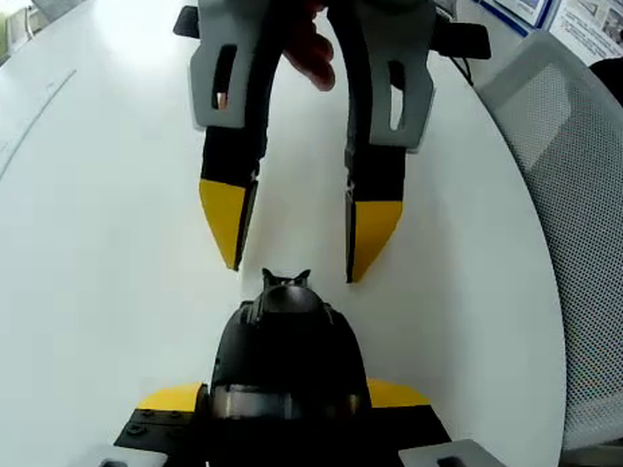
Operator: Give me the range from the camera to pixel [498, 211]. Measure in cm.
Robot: About 19.2 centimeters.
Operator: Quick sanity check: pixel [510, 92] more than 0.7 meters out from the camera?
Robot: No.
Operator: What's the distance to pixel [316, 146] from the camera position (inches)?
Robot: About 8.1 inches.
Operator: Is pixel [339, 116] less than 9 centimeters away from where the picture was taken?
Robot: No.
